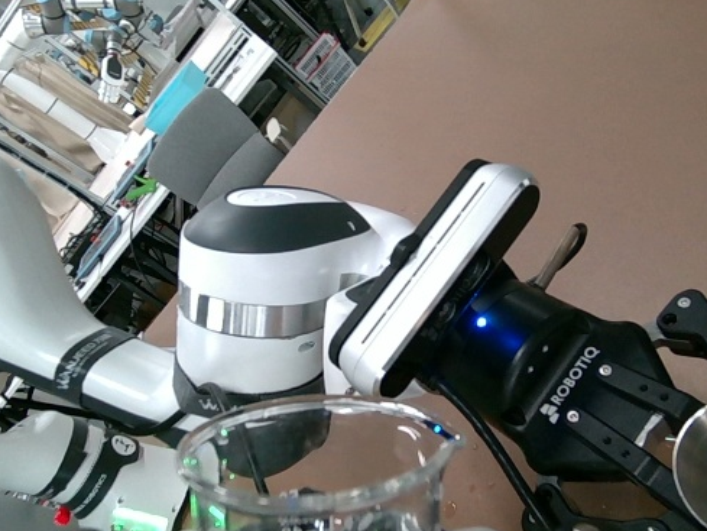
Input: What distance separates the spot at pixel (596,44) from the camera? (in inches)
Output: ~27.3 inches
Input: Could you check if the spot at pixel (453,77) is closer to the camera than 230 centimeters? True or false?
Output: true
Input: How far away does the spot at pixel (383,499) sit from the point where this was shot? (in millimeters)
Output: ~91 millimeters
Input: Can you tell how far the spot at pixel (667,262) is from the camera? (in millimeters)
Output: ~461 millimeters
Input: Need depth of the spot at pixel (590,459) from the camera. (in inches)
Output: ~9.0 inches
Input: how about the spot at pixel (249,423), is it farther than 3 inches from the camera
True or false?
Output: true
